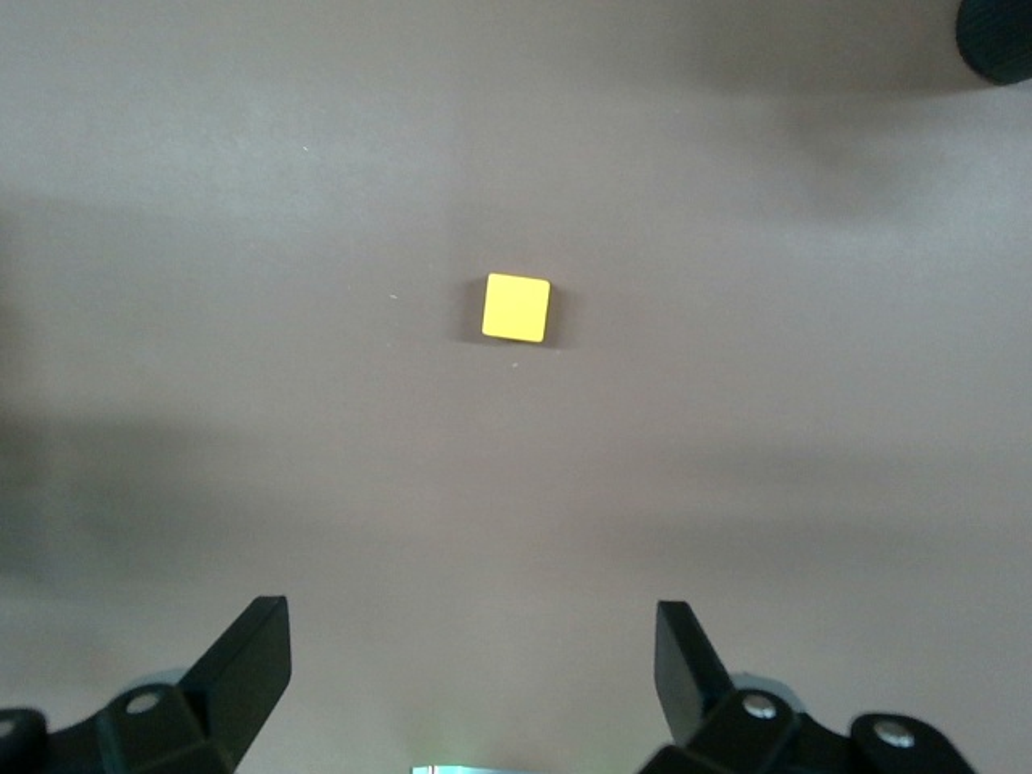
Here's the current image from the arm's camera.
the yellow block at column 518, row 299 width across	1.9 in
